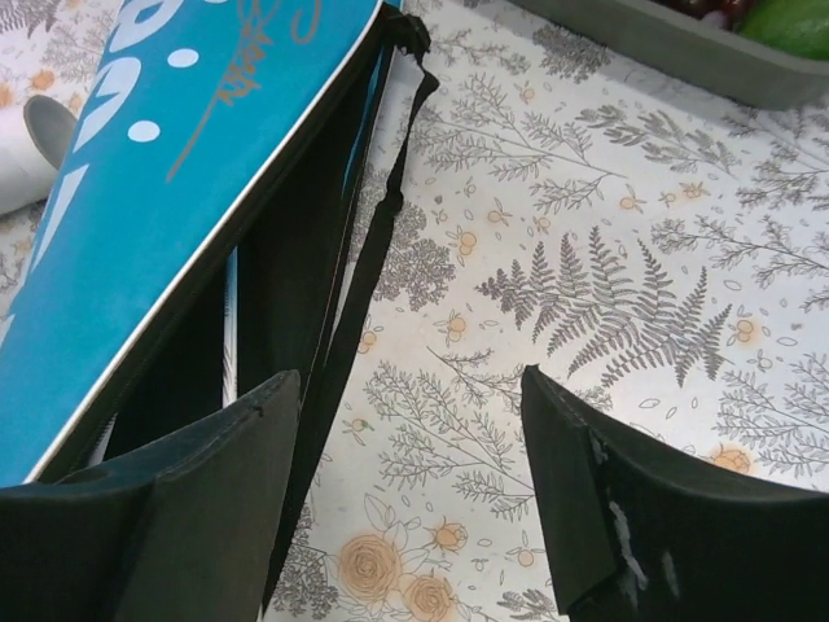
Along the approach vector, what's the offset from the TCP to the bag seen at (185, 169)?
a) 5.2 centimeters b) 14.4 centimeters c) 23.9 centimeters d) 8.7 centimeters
b
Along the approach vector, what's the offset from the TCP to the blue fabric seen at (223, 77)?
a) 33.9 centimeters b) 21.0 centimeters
b
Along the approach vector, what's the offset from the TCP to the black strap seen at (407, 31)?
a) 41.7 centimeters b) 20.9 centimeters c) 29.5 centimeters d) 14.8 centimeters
c
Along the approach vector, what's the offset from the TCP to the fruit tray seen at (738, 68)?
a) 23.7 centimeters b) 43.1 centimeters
a
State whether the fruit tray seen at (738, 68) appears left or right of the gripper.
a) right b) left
a
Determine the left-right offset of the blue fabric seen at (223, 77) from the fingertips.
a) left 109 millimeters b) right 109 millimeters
a
